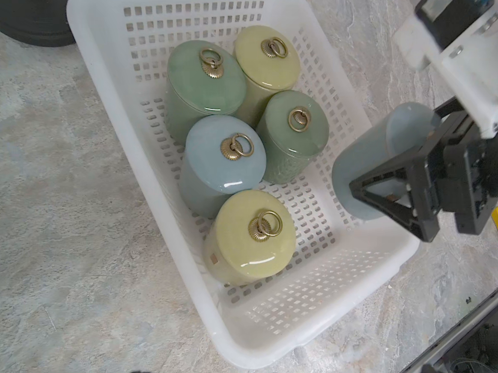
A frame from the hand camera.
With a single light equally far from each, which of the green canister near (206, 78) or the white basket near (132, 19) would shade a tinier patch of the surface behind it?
the green canister
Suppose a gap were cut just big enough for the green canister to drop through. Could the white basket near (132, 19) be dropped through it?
no
